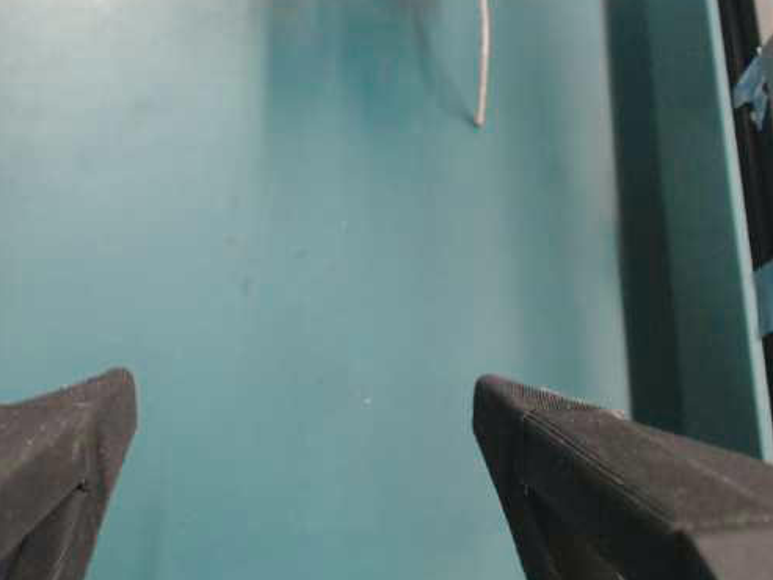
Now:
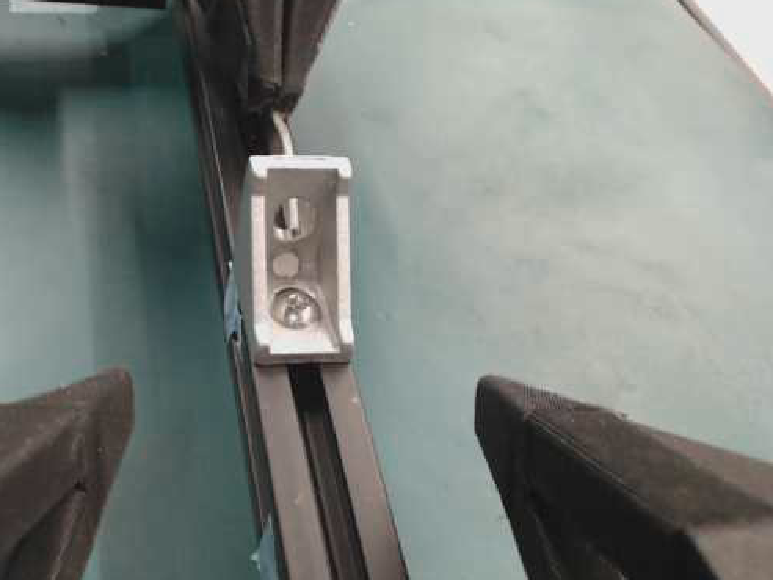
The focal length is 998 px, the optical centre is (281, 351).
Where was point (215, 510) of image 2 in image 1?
[700, 234]
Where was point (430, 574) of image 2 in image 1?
out of view
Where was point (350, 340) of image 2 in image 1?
out of view
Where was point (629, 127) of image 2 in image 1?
out of view
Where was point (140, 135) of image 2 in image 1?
out of view
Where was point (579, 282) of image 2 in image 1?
out of view
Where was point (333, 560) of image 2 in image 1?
out of view
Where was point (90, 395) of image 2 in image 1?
on the gripper
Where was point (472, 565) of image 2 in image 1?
out of view
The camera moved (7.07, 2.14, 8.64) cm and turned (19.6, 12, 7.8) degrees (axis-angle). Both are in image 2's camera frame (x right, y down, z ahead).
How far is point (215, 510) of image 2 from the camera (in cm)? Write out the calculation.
Match in image 1: (700, 234)
Lens distortion: small
Without the rotation = (700, 234) rotated by (-19.6, -12, -7.8) degrees = (477, 537)
Disparity in x = 477 - 215 = 262 px
Pixels from centre = 477 - 281 = 196 px
Depth = (focal length × move right - pixels from centre × move ahead) / disparity = (998 × 7.07 - 196 × 8.64) / 262 = (7055.86 - 1693.44) / 262 = 5362.42 / 262 = 20.5 cm
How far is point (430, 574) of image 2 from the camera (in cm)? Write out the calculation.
Match in image 1: out of view, so can't triangulate
Depth ≈ 20.1 cm
